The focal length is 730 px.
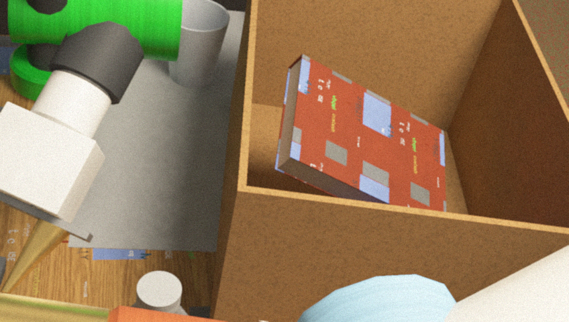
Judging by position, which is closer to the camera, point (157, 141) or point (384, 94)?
point (157, 141)

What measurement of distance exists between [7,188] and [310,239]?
8.65 inches

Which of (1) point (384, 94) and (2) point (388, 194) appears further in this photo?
(1) point (384, 94)

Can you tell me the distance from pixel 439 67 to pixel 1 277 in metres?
0.703

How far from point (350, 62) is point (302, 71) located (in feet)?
0.758

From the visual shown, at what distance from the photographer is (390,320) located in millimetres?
311

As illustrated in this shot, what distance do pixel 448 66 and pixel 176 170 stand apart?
0.363 m

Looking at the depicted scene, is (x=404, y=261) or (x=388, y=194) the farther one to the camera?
(x=388, y=194)

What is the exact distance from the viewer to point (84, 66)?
52.3cm

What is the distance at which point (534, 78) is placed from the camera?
74.1 centimetres

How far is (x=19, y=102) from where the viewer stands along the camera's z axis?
2.898 feet

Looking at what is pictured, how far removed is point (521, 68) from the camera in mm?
777

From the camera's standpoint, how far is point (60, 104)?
520 millimetres

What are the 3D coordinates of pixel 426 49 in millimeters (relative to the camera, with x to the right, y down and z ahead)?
(175, -138, 901)

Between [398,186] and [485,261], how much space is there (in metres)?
0.149

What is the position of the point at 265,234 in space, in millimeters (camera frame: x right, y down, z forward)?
(-14, 55, 547)

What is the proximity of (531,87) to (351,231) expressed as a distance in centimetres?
31.3

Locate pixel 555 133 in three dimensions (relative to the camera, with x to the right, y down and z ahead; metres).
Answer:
(0.253, -0.026, 0.681)

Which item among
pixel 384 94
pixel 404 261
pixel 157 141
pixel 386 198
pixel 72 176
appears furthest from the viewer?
pixel 384 94

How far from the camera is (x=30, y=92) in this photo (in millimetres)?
877

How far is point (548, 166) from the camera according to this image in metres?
0.686

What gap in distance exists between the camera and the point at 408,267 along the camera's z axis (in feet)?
1.874

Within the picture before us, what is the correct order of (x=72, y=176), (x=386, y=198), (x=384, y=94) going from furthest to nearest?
1. (x=384, y=94)
2. (x=386, y=198)
3. (x=72, y=176)
